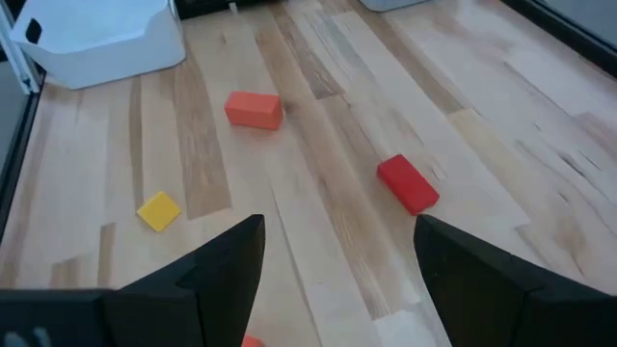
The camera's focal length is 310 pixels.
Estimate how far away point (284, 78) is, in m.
0.434
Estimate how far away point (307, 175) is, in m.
0.338
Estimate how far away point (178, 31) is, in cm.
43.9
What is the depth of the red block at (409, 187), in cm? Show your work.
Real span: about 6.2 cm
Opposite edges: (386, 160), (427, 207)
Apparent span = sqrt((427 - 386)^2 + (207 - 160)^2) = 62 px
Distance from the camera = focal length * real span / apparent span = 310 * 6.2 / 62 = 31.0 cm
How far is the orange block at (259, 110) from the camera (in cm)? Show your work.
Real span: about 6.8 cm
Opposite edges: (224, 106), (282, 113)
Apparent span = sqrt((282 - 224)^2 + (113 - 106)^2) = 58 px
Distance from the camera = focal length * real span / apparent span = 310 * 6.8 / 58 = 36.3 cm
